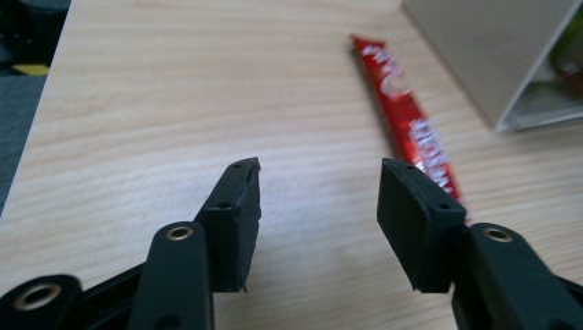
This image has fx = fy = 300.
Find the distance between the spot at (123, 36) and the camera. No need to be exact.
0.18 m
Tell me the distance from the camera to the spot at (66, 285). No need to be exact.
0.05 m
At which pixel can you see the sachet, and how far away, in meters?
(404, 117), 0.15 m
